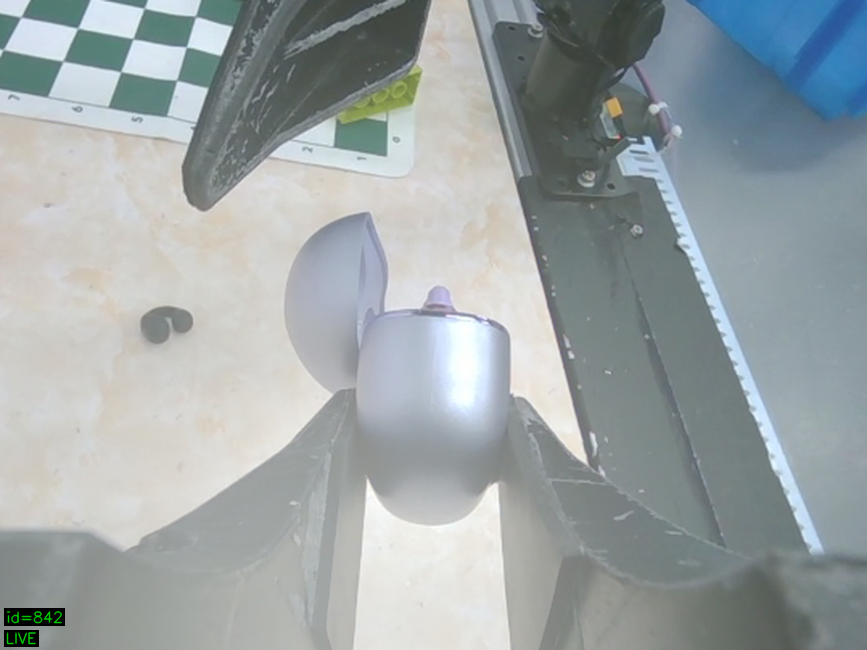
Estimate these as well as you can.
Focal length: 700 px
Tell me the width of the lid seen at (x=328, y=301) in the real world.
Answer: 18mm
